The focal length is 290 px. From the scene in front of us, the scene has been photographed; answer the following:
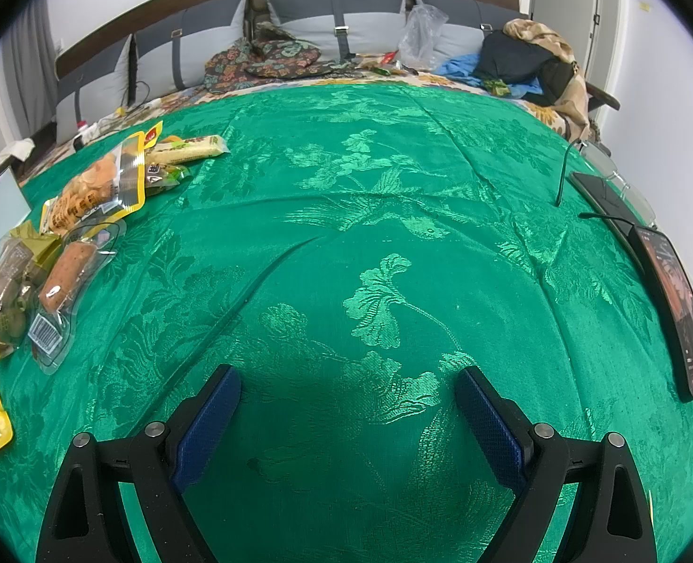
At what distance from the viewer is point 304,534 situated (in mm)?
77

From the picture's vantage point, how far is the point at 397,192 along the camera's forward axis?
0.652 feet

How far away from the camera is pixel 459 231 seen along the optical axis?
0.567 feet

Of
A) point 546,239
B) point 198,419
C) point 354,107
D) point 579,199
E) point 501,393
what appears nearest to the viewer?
point 198,419

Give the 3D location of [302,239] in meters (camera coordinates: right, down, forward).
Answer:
(-0.026, -0.025, 0.170)

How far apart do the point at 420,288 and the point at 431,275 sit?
12mm

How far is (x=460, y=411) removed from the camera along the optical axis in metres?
0.11

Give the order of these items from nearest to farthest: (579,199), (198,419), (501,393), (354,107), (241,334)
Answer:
1. (198,419)
2. (501,393)
3. (241,334)
4. (579,199)
5. (354,107)

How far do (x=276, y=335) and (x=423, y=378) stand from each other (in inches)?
2.72

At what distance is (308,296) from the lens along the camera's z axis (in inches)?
5.67

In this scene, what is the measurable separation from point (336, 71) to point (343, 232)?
859mm

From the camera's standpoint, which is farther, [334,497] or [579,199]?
[579,199]

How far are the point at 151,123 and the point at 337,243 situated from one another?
0.50m

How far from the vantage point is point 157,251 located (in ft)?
0.55

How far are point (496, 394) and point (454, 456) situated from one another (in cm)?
3.3

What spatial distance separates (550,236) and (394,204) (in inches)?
4.71

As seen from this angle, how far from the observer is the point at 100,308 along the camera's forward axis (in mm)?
139

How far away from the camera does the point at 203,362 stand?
121 mm

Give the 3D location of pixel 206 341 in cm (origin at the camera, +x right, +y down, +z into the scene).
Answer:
(-6.8, 2.9, 12.7)

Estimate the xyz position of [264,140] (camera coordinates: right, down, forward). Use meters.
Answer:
(-0.083, -0.144, 0.265)

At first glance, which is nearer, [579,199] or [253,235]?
[253,235]

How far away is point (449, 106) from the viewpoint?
352 millimetres

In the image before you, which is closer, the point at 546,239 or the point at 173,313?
the point at 173,313
